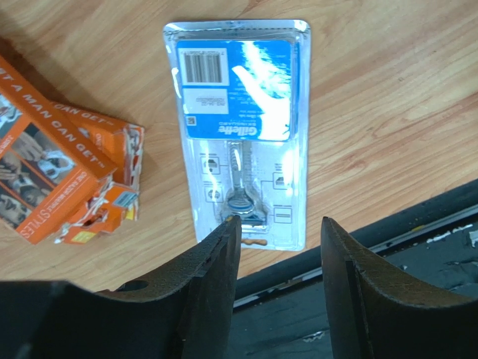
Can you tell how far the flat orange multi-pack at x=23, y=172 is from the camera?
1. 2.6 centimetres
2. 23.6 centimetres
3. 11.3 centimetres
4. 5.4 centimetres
2

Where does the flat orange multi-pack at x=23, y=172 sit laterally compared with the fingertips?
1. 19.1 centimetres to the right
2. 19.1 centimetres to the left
2

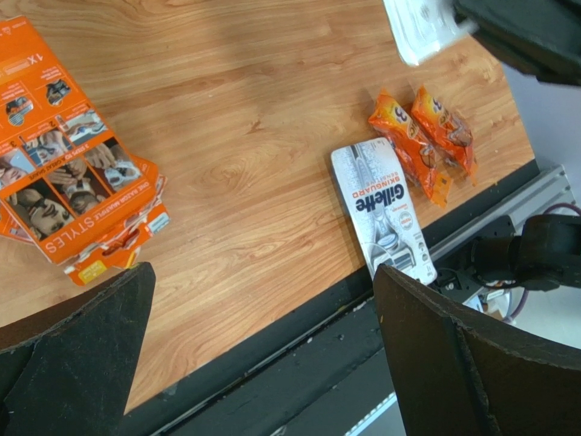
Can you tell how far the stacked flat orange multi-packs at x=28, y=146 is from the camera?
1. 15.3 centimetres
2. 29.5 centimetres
2

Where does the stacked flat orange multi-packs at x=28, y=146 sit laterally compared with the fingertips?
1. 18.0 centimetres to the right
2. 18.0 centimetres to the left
2

